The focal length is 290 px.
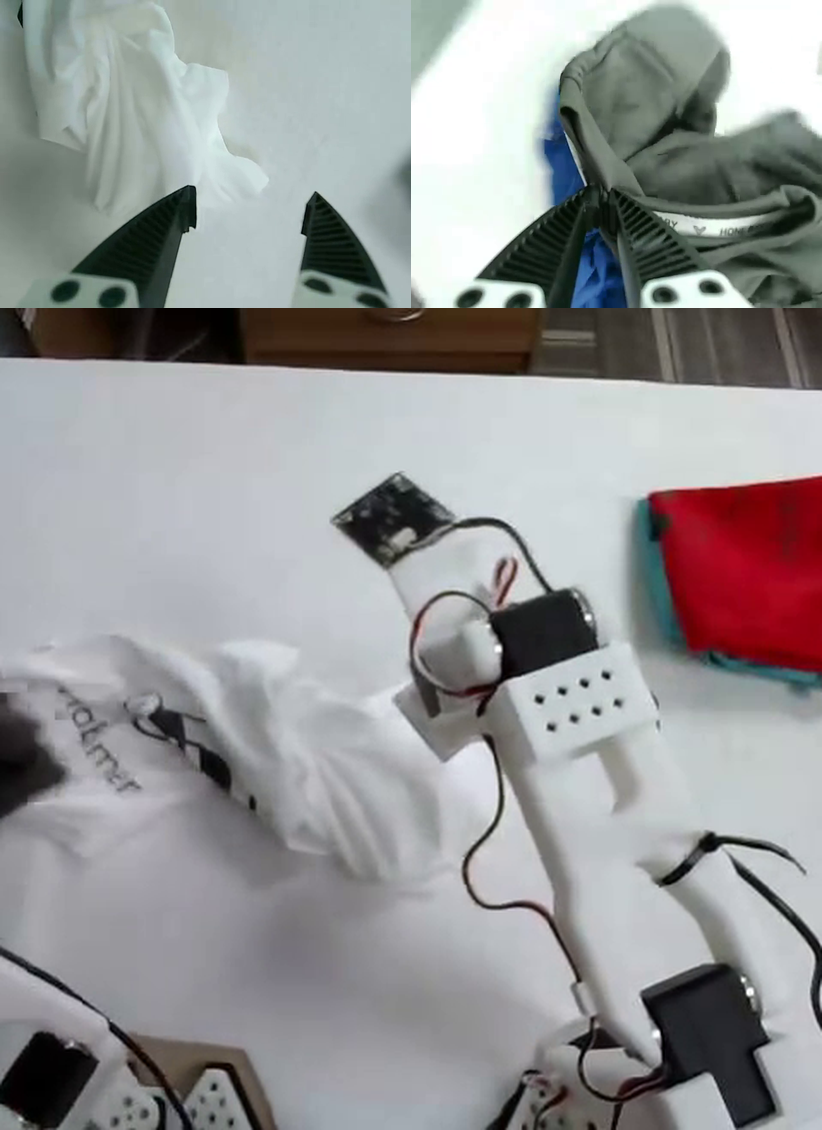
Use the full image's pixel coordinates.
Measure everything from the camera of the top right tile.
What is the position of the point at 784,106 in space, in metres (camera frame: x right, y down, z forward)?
(0.136, -0.039, 0.237)

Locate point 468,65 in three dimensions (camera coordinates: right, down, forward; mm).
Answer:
(-147, -88, 289)

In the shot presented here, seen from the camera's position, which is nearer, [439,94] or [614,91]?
[614,91]

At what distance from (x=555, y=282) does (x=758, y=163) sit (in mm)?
187

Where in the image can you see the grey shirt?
(667, 122)

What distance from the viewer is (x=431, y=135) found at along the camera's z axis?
11.30 inches

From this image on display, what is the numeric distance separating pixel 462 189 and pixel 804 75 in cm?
31.5

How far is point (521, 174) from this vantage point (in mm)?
266

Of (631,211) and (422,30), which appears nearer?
(631,211)

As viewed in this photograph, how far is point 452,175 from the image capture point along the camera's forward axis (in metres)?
0.278

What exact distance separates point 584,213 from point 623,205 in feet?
0.051

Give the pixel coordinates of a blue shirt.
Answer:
(562, 174)

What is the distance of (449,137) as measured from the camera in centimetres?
28.3

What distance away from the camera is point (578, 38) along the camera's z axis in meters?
0.272

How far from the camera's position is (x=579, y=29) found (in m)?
0.272

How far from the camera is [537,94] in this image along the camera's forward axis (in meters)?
0.273

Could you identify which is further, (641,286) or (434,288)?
(434,288)

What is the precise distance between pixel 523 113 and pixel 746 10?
0.218 meters

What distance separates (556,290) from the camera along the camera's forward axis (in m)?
0.078
